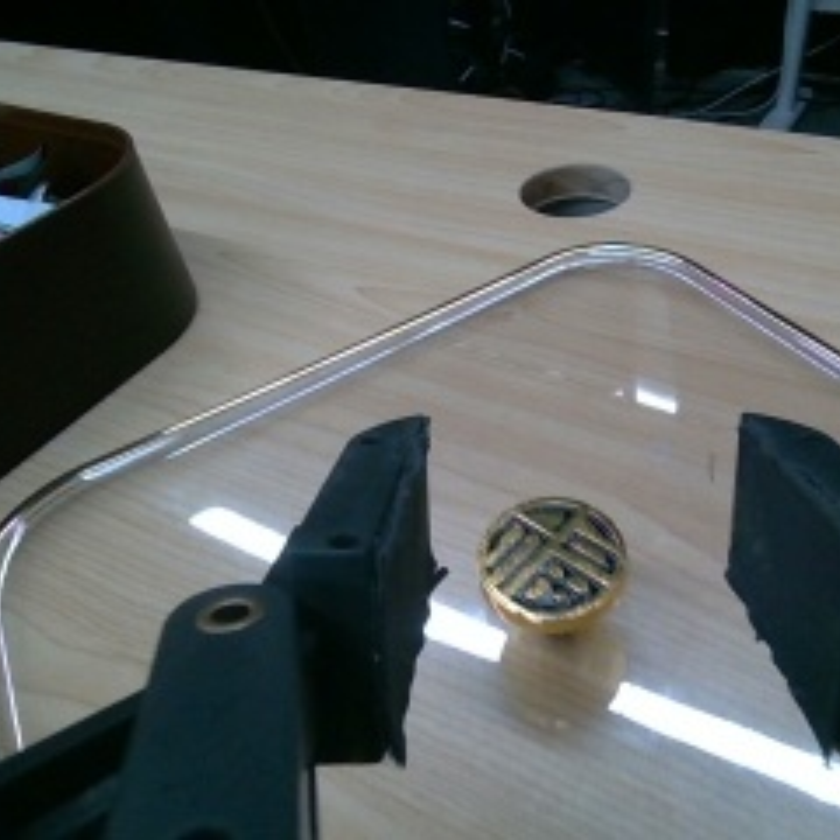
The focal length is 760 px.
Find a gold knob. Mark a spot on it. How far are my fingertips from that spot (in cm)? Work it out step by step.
Where the fingertips would meet: pixel (576, 464), depth ≈ 11.2 cm
Gold knob: pixel (554, 565), depth ≈ 16.4 cm
Ahead = object depth − fingertip depth = 16.4 − 11.2 = 5.2 cm
Right of the fingertips ≈ -0.1 cm
Down from the fingertips ≈ 2.5 cm
Straight-line distance = √(ahead² + right² + down²) = √(5.2² + (-0.1)² + 2.5²) = 5.8 cm
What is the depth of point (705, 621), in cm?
18.3
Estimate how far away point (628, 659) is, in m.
0.178
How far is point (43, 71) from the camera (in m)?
0.530
